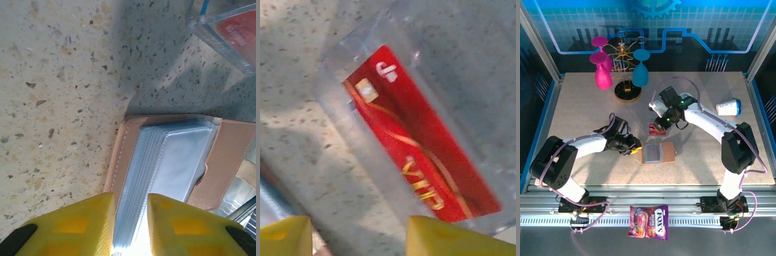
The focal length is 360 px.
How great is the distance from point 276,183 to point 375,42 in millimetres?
97

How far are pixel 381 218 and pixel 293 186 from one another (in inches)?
2.08

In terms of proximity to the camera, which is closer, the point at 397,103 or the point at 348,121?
the point at 397,103

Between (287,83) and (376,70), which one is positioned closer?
(376,70)

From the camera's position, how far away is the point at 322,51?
19.8cm

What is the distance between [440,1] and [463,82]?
0.151ft

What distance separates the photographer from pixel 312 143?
202mm

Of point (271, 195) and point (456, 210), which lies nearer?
point (456, 210)

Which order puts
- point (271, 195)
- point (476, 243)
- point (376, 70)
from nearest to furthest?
1. point (476, 243)
2. point (376, 70)
3. point (271, 195)

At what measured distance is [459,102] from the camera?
0.200 metres

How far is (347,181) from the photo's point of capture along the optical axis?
0.667 feet

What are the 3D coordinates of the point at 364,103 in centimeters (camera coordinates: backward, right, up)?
(-17.3, -1.1, 1.2)

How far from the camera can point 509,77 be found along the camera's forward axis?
199 millimetres

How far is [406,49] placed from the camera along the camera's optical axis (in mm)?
197

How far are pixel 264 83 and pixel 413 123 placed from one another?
0.306 feet

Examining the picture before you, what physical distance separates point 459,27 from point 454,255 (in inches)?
5.89

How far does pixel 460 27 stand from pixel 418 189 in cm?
8.9

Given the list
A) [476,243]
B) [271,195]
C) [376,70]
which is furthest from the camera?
[271,195]

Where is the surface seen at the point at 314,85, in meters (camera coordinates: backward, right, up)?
(-0.199, -0.041, 0.024)

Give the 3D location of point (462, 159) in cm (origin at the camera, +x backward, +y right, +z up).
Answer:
(-15.5, 3.0, -1.3)

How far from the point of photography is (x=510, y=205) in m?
0.201

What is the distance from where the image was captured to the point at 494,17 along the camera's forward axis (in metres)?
0.197

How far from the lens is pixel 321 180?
0.667ft
